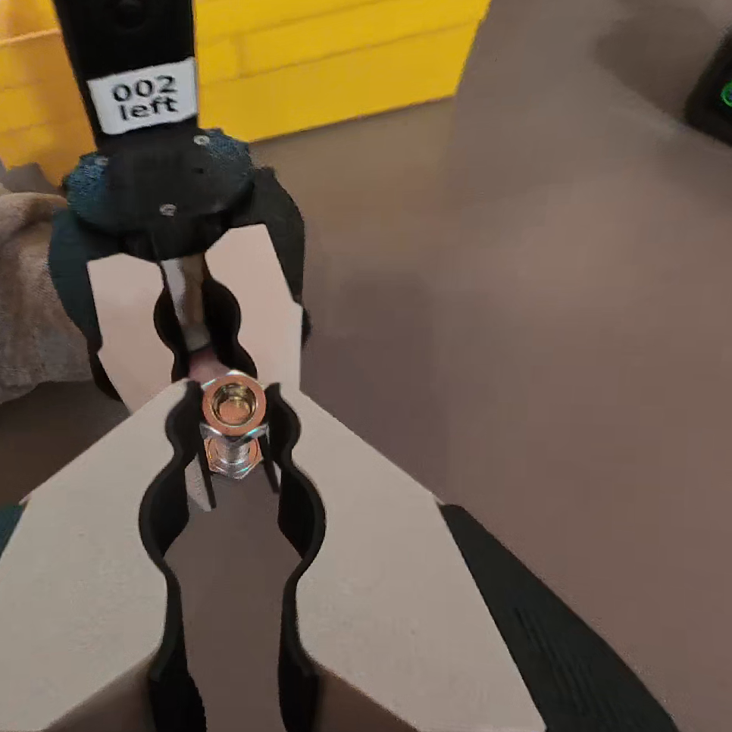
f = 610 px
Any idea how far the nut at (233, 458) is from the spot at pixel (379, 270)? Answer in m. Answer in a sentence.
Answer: The 3D distance between the nut at (233, 458) and the spot at pixel (379, 270) comes to 0.219 meters.
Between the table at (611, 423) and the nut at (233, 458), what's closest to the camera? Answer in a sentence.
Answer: Between the table at (611, 423) and the nut at (233, 458), the one closer to the camera is the nut.
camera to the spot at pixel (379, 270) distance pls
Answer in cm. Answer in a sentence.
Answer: The z-distance from the camera to the spot at pixel (379, 270) is 36.3 centimeters.
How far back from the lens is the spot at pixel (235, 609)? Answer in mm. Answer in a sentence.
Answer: The spot at pixel (235, 609) appears at a camera distance of 262 millimeters.
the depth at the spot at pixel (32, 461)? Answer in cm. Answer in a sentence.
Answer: From where the picture was taken, the spot at pixel (32, 461) is about 28.8 centimeters away.
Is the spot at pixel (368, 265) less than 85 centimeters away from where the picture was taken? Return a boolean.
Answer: true
